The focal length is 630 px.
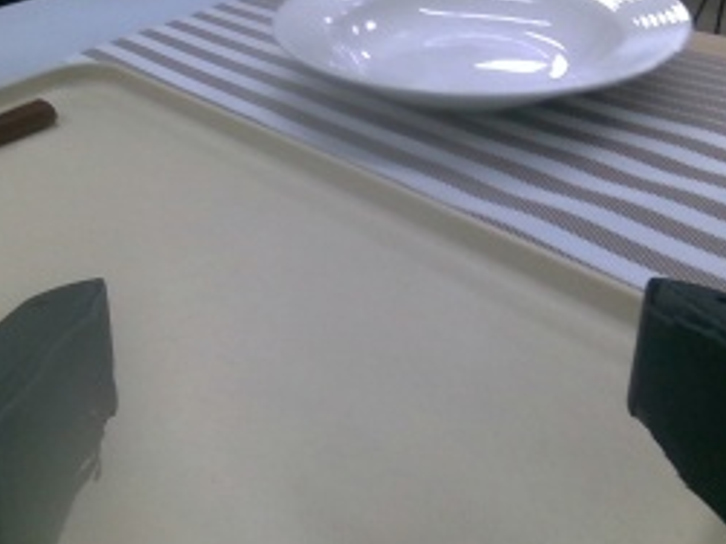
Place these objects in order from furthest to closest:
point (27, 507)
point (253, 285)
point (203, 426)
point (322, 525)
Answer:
point (253, 285)
point (203, 426)
point (322, 525)
point (27, 507)

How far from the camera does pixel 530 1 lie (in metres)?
0.389

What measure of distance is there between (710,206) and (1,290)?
0.271m

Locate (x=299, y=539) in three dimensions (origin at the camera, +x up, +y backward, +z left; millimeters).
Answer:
(-64, -149, 15)

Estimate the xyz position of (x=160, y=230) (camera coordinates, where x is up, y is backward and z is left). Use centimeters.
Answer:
(1.7, -24.6, 8.1)

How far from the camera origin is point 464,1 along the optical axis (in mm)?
405

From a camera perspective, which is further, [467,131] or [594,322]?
[467,131]

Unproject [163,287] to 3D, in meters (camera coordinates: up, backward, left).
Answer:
(-0.006, -0.219, 0.071)

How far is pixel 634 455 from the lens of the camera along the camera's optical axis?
166 millimetres

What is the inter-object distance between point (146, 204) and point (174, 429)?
0.121m

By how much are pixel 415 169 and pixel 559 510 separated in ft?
0.541

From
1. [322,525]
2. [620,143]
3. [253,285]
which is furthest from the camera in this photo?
[620,143]

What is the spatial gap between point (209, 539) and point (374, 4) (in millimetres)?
338

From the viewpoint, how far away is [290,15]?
0.348 meters

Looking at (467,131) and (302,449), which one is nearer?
(302,449)

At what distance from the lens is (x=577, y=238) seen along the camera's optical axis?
24.1 centimetres

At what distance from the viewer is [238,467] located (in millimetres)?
164

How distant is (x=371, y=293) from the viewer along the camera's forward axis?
0.704 ft

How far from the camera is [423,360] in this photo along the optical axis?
0.192m

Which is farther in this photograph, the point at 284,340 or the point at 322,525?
the point at 284,340

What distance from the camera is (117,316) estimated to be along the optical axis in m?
0.208

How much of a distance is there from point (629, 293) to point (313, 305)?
0.324 ft

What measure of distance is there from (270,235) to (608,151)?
6.24 inches
